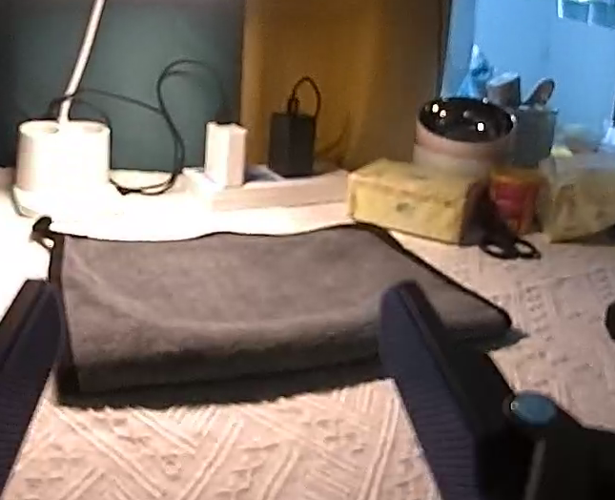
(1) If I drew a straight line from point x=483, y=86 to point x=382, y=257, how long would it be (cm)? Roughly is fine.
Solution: ~35 cm.
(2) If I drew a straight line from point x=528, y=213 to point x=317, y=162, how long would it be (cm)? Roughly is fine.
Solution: ~26 cm.
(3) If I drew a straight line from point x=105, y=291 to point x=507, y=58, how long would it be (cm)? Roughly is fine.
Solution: ~252 cm.
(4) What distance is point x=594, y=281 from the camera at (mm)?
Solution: ~505 mm.
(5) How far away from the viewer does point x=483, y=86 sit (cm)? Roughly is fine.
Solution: ~72 cm.
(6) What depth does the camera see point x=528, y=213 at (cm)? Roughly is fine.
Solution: ~60 cm.
